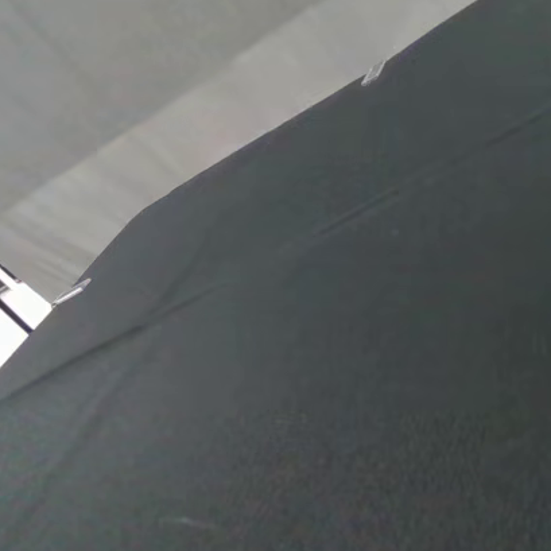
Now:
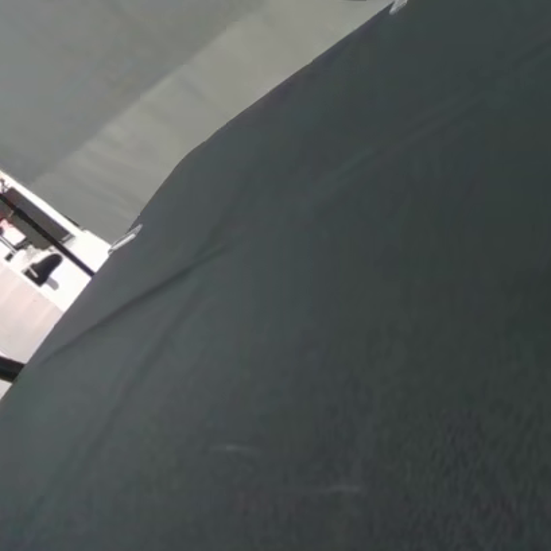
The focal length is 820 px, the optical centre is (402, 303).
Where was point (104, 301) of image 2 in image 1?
[43, 357]
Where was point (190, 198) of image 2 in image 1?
[145, 254]
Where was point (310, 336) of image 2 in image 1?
[277, 401]
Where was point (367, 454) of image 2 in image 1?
[342, 534]
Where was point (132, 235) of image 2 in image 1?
[79, 288]
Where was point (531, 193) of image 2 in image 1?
[520, 262]
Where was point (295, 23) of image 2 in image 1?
[258, 90]
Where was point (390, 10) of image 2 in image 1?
[361, 81]
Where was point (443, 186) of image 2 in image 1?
[423, 252]
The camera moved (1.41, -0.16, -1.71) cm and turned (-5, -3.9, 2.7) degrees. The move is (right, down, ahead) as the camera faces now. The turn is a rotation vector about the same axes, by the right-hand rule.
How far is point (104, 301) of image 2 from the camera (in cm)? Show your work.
Match in image 1: (43, 357)
Lens distortion: small
With the camera's turn undone = (43, 357) rotated by (5, 3.9, -2.7) degrees = (110, 300)
Disparity in x = 110 - 104 = 6 px, too small to triangulate
Depth by eye ≈ 70.2 cm
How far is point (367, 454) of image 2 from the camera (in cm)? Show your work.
Match in image 1: (342, 534)
Lens distortion: small
With the camera's turn undone = (342, 534) rotated by (5, 3.9, -2.7) degrees = (408, 459)
Disparity in x = 408 - 367 = 41 px
Pixels from centre = 408 - 402 = 6 px
Depth = (focal length × move right - pixels from centre × move ahead) / disparity = (820 × 1.41 - 6 × (-1.71)) / 41 = (1156.2 - (-10.26)) / 41 = 1166.46 / 41 = 28.5 cm
